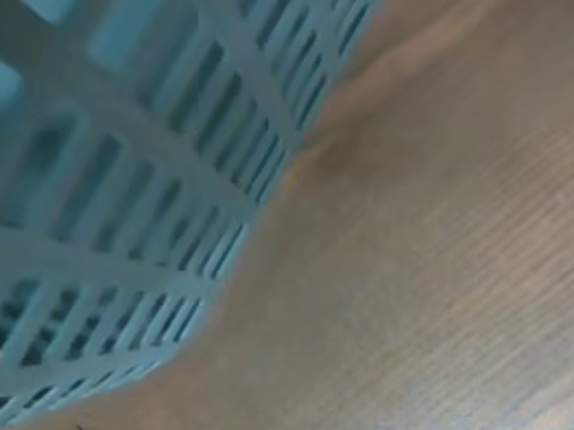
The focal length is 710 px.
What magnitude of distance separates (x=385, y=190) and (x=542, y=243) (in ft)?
0.256

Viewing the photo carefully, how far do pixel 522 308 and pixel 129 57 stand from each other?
230mm

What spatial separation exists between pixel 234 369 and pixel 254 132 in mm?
137

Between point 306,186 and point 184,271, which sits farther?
point 306,186

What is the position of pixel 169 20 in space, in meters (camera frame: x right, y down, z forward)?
(-0.026, -0.043, 0.161)

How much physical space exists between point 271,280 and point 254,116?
0.121 meters

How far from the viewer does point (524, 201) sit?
0.327 meters

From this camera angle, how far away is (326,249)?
1.128ft

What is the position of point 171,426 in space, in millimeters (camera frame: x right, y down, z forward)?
(-55, 102, 344)

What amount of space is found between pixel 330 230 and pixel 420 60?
0.096m

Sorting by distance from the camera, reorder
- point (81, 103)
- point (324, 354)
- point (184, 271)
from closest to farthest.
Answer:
1. point (81, 103)
2. point (184, 271)
3. point (324, 354)

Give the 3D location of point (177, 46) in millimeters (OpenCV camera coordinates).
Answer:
(-25, -39, 170)

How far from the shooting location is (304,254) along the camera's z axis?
13.62 inches

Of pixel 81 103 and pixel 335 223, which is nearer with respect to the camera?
pixel 81 103

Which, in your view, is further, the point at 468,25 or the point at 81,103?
the point at 468,25

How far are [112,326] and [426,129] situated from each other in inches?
7.43

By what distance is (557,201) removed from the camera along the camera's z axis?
0.323 meters

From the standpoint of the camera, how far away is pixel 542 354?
0.311m

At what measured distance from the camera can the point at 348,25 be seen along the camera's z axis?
29.4 centimetres

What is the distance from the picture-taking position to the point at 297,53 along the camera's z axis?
0.255 m

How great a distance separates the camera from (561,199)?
32.3 cm

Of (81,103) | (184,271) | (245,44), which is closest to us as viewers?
(81,103)

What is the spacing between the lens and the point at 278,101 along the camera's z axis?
0.861ft
